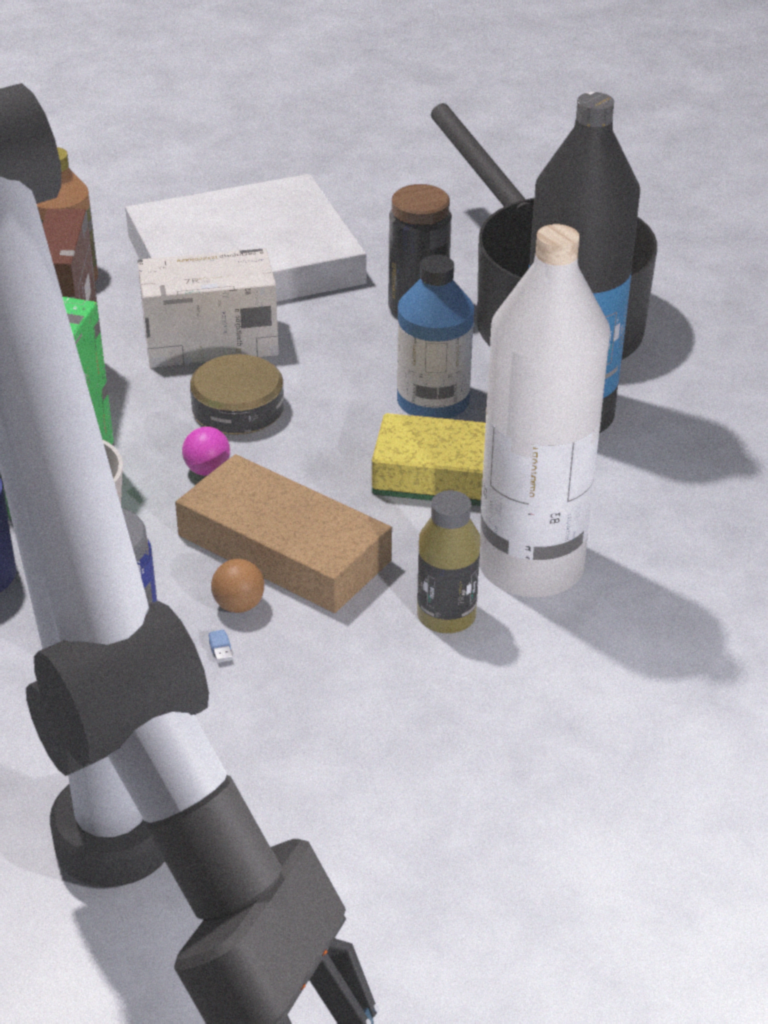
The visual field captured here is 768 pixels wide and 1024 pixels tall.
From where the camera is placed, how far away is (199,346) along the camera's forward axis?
1.64 metres

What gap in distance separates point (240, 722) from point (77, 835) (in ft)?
0.57

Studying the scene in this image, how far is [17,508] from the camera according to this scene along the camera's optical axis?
3.345ft

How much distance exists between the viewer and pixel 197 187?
1910mm

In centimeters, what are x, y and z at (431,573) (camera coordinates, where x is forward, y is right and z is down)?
(133.7, 3.7, 4.7)

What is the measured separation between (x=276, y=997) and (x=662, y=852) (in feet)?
1.35

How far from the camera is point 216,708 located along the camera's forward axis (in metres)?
1.31

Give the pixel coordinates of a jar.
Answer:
(415,235)

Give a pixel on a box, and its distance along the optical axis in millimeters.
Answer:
(257, 222), 1782 millimeters

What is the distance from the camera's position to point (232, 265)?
163.7 centimetres

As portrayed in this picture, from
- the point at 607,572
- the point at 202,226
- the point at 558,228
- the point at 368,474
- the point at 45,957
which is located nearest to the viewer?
the point at 45,957

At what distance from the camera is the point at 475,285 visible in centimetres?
176.1

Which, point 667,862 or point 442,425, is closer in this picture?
point 667,862

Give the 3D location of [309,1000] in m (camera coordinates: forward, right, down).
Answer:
(1.112, -0.048, 0.313)

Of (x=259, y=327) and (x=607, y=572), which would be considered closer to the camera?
(x=607, y=572)

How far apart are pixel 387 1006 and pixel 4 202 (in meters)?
0.56

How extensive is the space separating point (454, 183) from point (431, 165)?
1.86 inches

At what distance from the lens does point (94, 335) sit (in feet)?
4.70

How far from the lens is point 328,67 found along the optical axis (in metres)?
2.14
